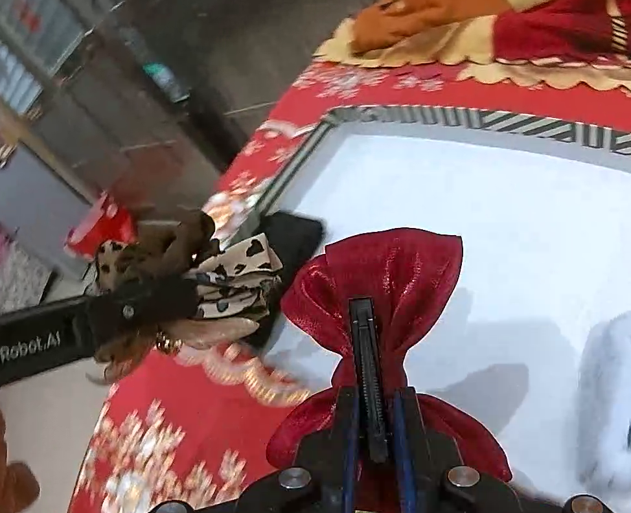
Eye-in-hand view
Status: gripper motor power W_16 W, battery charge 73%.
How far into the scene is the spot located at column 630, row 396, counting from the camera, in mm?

118 millimeters

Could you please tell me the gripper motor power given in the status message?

The gripper motor power is W_16 W.

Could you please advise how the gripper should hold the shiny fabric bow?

Gently, by its narrow middle

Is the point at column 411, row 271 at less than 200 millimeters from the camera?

yes

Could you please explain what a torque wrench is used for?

A torque wrench is used to tighten a nut or bolt to a specific torque.

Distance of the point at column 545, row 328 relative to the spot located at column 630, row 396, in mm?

77 millimeters

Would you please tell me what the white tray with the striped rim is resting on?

The white tray is resting on a red cloth with a pale floral pattern.

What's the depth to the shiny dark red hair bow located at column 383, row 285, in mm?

138 millimeters

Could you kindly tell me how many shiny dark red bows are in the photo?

Just one

